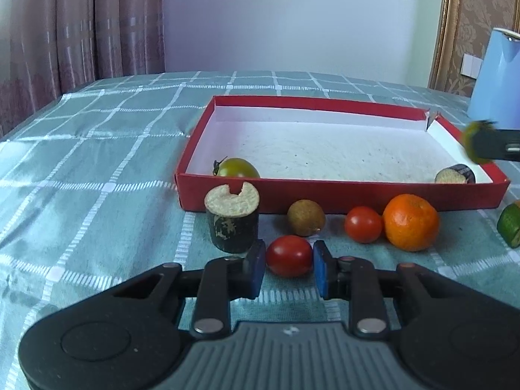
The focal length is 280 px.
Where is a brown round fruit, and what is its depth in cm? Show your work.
Position in the image: (306, 218)
Edges: (297, 200), (314, 234)
Apparent size = sqrt((314 - 297)^2 + (234 - 200)^2) = 38 px
Real size ≈ 2.6 cm
Depth = focal length * real size / apparent size = 280 * 2.6 / 38 = 19.2 cm
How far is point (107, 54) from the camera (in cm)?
77.6
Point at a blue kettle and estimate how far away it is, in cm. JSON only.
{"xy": [502, 79], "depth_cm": 43.4}
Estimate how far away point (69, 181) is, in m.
0.21
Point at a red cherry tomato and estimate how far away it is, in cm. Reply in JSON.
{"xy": [289, 255], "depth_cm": 14.6}
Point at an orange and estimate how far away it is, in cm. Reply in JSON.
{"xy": [411, 222], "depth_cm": 17.5}
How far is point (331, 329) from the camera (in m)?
0.06
